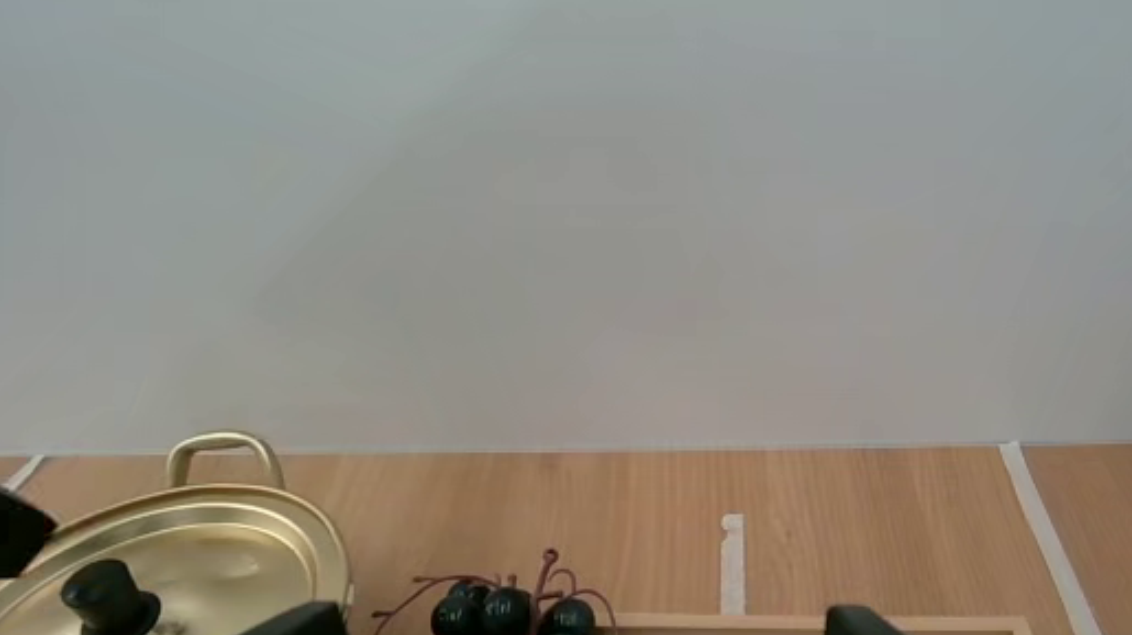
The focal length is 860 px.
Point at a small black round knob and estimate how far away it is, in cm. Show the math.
Location: (102, 592)
Edge pixels: (82, 630), (133, 579)
Apparent span = √((133 - 82)² + (630 - 579)²) = 72 px
Physical span ≈ 2.8 cm
Distance from the camera = focal length × physical span / apparent span = 860 × 2.8 / 72 = 33.4 cm
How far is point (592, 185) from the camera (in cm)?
41.6
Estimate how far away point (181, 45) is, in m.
0.38
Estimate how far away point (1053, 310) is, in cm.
44.5
